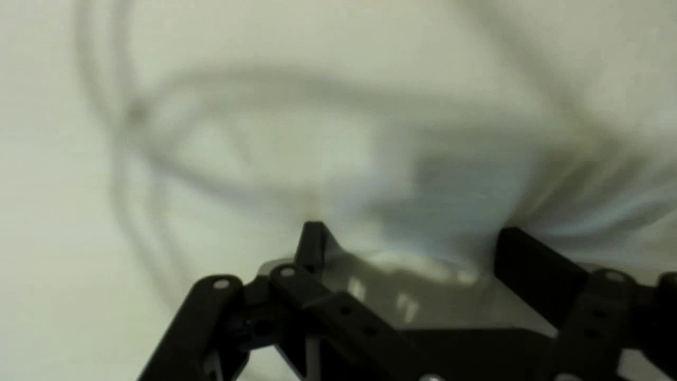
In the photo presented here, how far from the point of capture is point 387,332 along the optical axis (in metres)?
0.086

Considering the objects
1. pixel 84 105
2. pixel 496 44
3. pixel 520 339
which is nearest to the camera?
pixel 520 339

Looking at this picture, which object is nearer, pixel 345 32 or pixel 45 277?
pixel 345 32

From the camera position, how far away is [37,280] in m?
0.177

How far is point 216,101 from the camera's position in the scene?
14.8cm

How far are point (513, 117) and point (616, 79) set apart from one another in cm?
3.5

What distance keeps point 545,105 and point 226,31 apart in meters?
0.117

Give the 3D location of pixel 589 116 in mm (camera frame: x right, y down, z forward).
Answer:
(89, -27, 139)

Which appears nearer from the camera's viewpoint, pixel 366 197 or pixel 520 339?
pixel 520 339

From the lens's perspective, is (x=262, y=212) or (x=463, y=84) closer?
(x=463, y=84)

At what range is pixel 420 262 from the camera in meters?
0.164

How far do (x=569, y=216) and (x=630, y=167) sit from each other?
2.7 centimetres

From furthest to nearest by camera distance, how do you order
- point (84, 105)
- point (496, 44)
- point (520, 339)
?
point (84, 105) > point (496, 44) > point (520, 339)

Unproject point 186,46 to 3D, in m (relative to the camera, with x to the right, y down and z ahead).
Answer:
(-0.057, -0.054, 0.143)

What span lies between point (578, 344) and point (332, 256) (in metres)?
0.099

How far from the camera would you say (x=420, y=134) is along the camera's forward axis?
14.5 centimetres

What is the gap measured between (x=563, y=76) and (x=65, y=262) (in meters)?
0.216

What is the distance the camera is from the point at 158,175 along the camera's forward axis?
0.525 ft

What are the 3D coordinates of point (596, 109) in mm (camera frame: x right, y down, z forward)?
(90, -30, 137)

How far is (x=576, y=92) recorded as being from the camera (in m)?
0.136

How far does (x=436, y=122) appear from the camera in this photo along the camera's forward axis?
0.143 metres

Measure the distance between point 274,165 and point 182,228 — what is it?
50mm

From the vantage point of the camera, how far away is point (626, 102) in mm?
135
